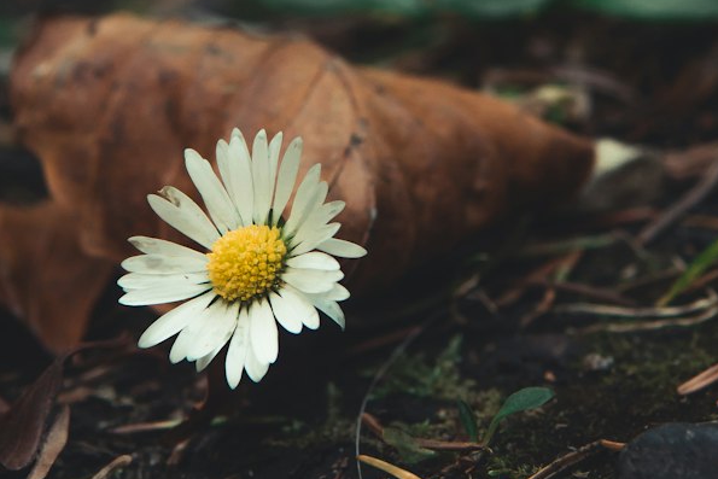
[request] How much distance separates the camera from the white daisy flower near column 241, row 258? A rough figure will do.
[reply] 19 cm from the camera.
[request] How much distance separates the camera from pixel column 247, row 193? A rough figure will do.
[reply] 19 cm from the camera.
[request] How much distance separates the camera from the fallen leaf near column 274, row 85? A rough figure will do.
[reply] 20 cm from the camera.
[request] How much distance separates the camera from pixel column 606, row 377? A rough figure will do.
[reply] 19 cm from the camera.
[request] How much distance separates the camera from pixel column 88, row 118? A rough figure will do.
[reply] 21 cm from the camera.
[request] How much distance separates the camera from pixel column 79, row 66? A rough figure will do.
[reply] 21 cm from the camera.
